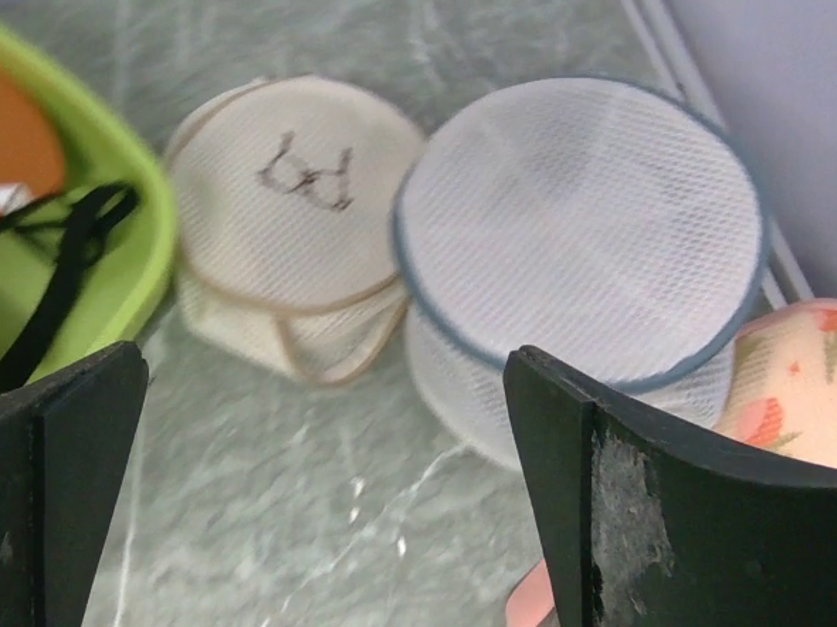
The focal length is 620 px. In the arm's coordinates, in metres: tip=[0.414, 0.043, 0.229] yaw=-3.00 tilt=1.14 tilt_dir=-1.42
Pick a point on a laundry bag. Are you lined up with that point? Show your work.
Laundry bag: at (292, 155)
Spot straight below the gripper: (353, 415)
Offset right in the image ≈ -0.034 m
Offset up in the image ≈ 0.150 m
Image right, in the arm's axes = (cos(yaw), sin(yaw)) = (cos(-3.00), sin(-3.00)) = (-0.990, -0.141)
Image up, in the arm's axes = (-sin(yaw), cos(yaw)) = (0.141, -0.990)
Move = offset right · image right + offset up · image up = -0.034 · (-0.990, -0.141) + 0.150 · (0.141, -0.990) = (0.055, -0.144) m
Goal = tip + move = (0.414, 0.043) + (0.055, -0.144) = (0.469, -0.101) m
Length of the move = √(0.055² + (-0.144)²) = 0.154 m
Lined up (within 0.02 m)? 0.154 ≥ 0.02, so no
